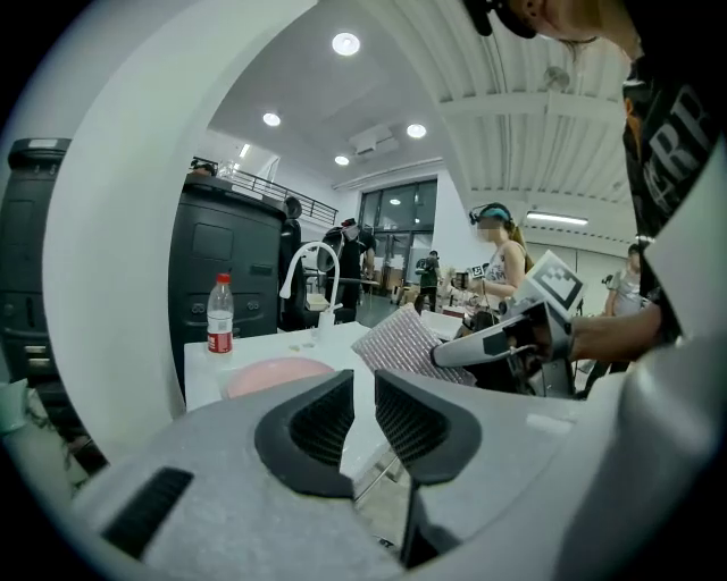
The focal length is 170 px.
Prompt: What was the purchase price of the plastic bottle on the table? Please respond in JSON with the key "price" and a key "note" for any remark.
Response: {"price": null, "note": "The price cannot be determined from the photo."}

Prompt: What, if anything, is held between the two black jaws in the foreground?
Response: Nothing

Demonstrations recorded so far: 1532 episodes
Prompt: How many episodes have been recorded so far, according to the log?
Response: 1532 episodes

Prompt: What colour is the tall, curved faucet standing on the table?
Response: White

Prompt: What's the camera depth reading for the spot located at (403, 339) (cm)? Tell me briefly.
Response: The depth of the spot located at (403, 339) is 18.4 cm.

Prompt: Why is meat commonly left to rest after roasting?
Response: Resting allows the juices to redistribute, so that less is lost when the meat is carved.

